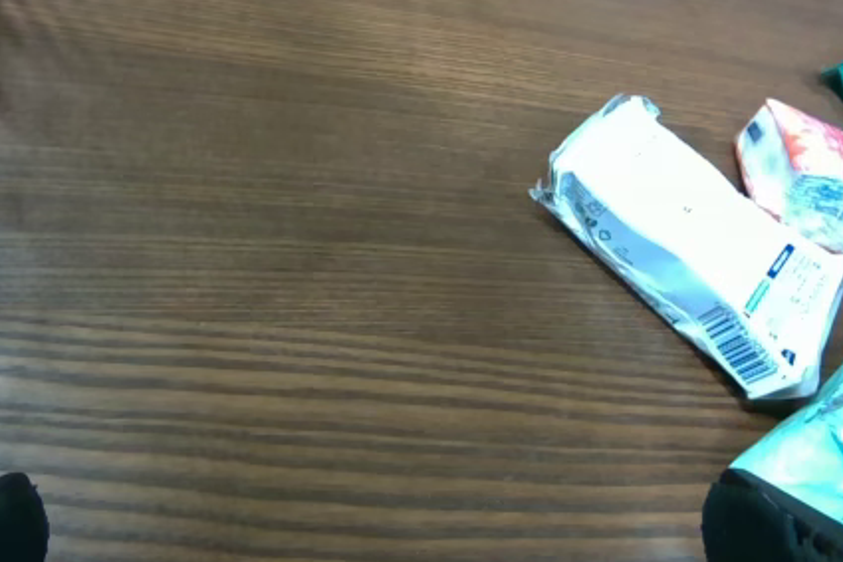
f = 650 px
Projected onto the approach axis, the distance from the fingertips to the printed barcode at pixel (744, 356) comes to 12.5 cm.
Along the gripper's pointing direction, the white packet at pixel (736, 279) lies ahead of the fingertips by 14.2 cm.
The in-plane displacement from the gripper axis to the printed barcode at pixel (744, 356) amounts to 13.2 cm to the right and 5.4 cm down.
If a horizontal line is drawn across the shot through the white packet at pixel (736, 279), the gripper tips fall below it.
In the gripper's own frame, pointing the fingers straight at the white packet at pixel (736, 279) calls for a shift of 13.2 cm to the right and 3.2 cm down.
